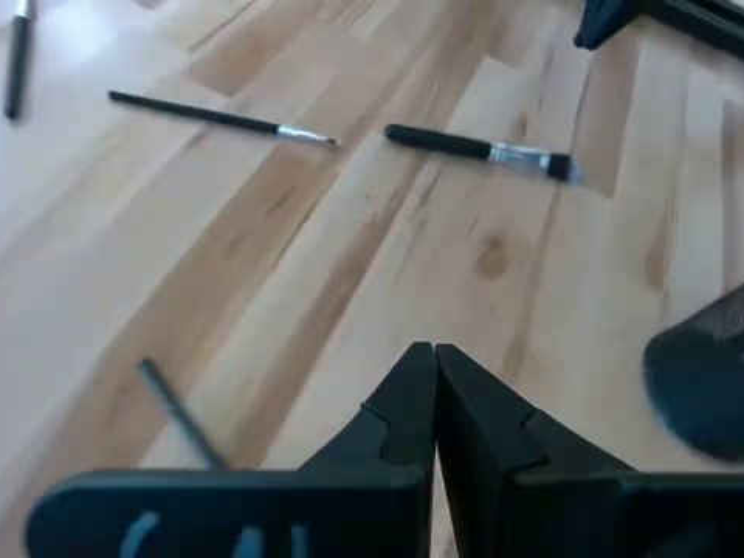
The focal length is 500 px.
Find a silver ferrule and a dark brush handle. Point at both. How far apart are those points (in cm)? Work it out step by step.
Silver ferrule: pixel (516, 155), depth ≈ 35.4 cm
Dark brush handle: pixel (419, 138), depth ≈ 33.8 cm
Difference in the image plane ≈ 7.0 cm
Depth difference = 35.4 - 33.8 = 1.6 cm
Total distance = √(difference in the image plane² + depth difference²) = √(7.0² + 1.6²) = 7.2 cm
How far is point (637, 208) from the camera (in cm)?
36.4
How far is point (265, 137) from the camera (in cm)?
31.5
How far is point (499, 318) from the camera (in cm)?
28.6
